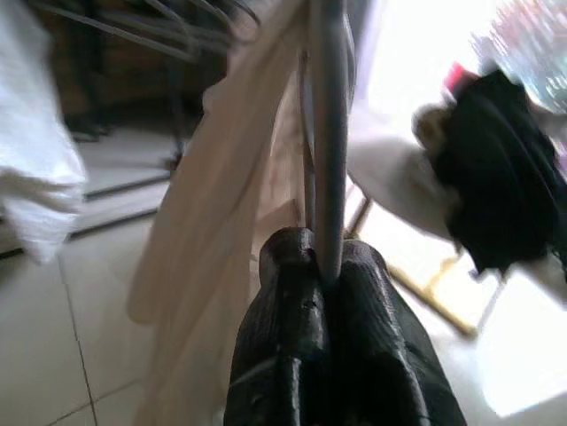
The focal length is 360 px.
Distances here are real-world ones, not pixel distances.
<question>Kindly provide the distance between the spot at pixel (127, 351) and the spot at pixel (531, 397). Answer in a sentence.</question>
<answer>The spot at pixel (127, 351) and the spot at pixel (531, 397) sit about 99.4cm from each other.</answer>
<question>nearer the camera? the spot at pixel (431, 145) or the spot at pixel (531, 397)
Answer in a sentence.</question>
<answer>Of the spot at pixel (531, 397) and the spot at pixel (431, 145), the one nearer the lens is the spot at pixel (431, 145).</answer>
<question>depth of the spot at pixel (523, 94)
Answer in a sentence.</question>
<answer>Looking through the camera, the spot at pixel (523, 94) is about 65.7cm away.</answer>
<question>Farther one, the spot at pixel (548, 345) or the spot at pixel (127, 351)? Answer in a sentence.</question>
<answer>Checking the spot at pixel (548, 345) against the spot at pixel (127, 351), the farther from the camera turns out to be the spot at pixel (548, 345).</answer>
<question>The spot at pixel (548, 345) and the spot at pixel (523, 94): distance? Answer in a sentence.</question>
<answer>The distance of the spot at pixel (548, 345) from the spot at pixel (523, 94) is about 73.9cm.</answer>
<question>Tell me if the spot at pixel (103, 320) is nearer to the camera than 200cm. (yes/no)</question>
<answer>Yes</answer>
<question>The spot at pixel (462, 310) — depth? Answer in a sentence.</question>
<answer>The spot at pixel (462, 310) is at a depth of 104.0cm.</answer>
